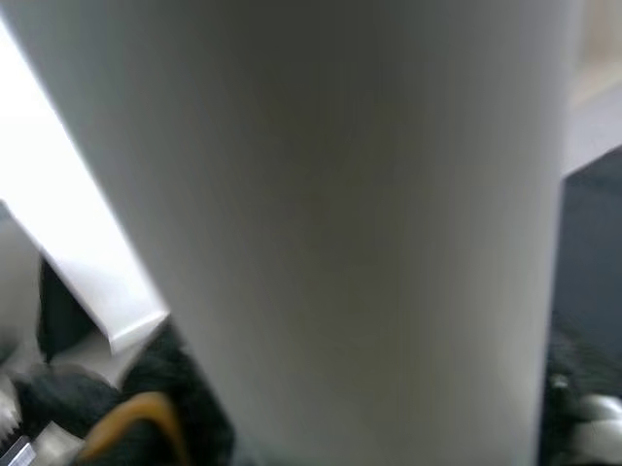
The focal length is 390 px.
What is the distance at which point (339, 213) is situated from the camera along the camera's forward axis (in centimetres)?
4.7

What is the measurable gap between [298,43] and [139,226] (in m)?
0.038

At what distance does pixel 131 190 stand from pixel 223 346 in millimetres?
28

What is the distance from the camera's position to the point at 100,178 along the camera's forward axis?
60 millimetres

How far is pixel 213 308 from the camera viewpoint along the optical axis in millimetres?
61

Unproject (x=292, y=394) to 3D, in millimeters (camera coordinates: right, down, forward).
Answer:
(-3, 27, 62)

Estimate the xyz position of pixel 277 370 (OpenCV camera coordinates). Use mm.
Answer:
(-6, 22, 61)

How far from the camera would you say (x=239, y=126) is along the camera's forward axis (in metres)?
0.045

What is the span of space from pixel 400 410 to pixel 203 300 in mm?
35

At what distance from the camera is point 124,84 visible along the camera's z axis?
0.048 m

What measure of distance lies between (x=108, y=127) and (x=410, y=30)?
0.133 feet

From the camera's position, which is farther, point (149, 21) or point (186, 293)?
point (186, 293)

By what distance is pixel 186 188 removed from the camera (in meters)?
0.051

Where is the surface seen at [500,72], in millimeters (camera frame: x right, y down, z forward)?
(21, -18, 45)

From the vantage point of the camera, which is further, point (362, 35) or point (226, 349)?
point (226, 349)

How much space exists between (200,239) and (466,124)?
3.7cm

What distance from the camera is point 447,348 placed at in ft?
0.183

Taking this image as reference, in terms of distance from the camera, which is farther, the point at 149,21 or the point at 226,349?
the point at 226,349

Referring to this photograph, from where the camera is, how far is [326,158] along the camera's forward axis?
44mm

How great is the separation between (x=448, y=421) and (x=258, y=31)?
0.063m

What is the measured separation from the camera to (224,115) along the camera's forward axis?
0.045 meters
